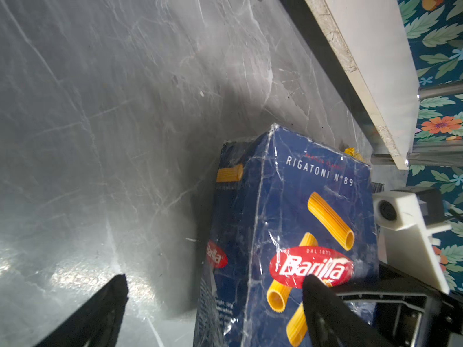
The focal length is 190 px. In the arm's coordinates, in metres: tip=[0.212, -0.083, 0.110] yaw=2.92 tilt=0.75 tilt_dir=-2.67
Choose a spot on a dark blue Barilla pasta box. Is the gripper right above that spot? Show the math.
Dark blue Barilla pasta box: pixel (292, 228)
Spot straight below the gripper: (148, 233)
Offset right in the image ≈ 0.077 m
Offset up in the image ≈ 0.012 m
Image right, in the arm's axes = (cos(yaw), sin(yaw)) = (cos(2.92), sin(2.92)) = (-0.976, 0.220)
Image up, in the arm's axes = (-sin(yaw), cos(yaw)) = (-0.220, -0.976)
Move = offset right · image right + offset up · image up = 0.077 · (-0.976, 0.220) + 0.012 · (-0.220, -0.976) = (-0.078, 0.005) m
New position = tip + move = (0.212, -0.083) + (-0.078, 0.005) = (0.134, -0.078) m
Length of the move = √((-0.078)² + 0.005²) = 0.078 m
Lined up (within 0.02 m)? 0.078 ≥ 0.02, so no
